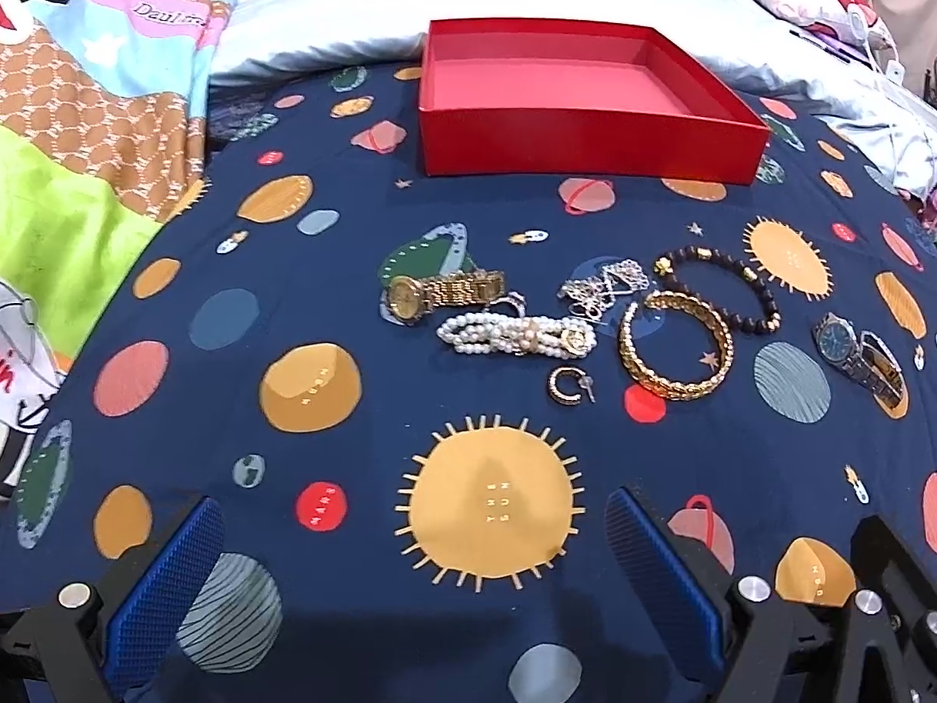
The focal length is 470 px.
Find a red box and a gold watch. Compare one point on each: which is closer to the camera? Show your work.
Red box: pixel (515, 95), depth ≈ 36.0 cm
Gold watch: pixel (408, 297), depth ≈ 21.8 cm
Compare the depths: 21.8 < 36.0
Closer: gold watch
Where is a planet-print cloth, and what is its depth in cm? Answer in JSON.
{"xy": [417, 654], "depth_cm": 13.6}
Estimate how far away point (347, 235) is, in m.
0.267
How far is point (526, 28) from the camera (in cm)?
39.0
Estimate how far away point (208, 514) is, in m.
0.104
